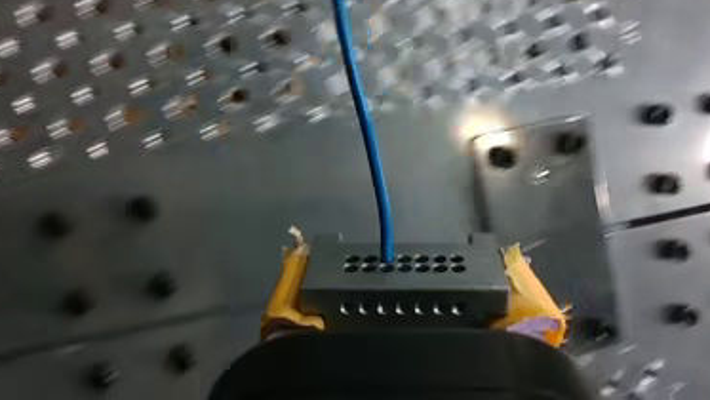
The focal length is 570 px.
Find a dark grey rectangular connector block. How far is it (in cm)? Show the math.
Location: (442, 288)
Opposite edges: (303, 282), (507, 282)
Span in pixels = 507 - 303 = 204 px
Real span ≈ 4.0 cm
Distance from the camera = focal length × real span / span in pixels = 570 × 4.0 / 204 = 11.2 cm
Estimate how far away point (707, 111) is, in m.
0.25
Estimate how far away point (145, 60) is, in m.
0.21
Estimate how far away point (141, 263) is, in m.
0.21
